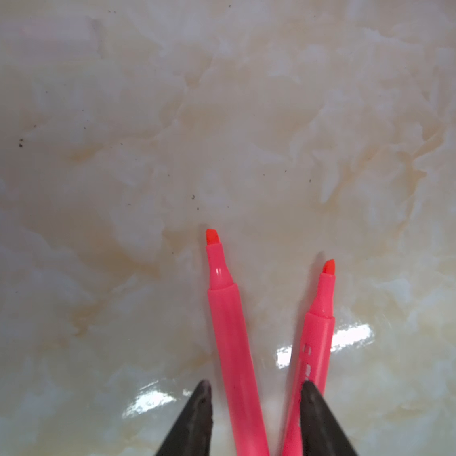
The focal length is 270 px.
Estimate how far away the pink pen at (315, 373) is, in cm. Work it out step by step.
Physical size ≈ 1.5 cm
Endpoints: (296, 370), (327, 375)
Apparent size = √((327 − 296)² + (375 − 370)²) = 31 px
Depth = focal length × physical size / apparent size = 270 × 1.5 / 31 = 13.1 cm
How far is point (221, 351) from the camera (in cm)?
12.9
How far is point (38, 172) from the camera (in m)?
0.13
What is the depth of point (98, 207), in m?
0.13
